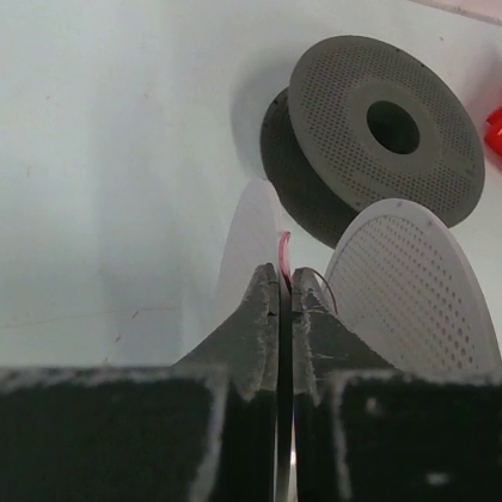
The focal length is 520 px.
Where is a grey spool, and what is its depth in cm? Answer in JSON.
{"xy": [371, 139], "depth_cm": 42.9}
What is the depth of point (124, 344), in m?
0.341
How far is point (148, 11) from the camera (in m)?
0.471
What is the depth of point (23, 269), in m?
0.334
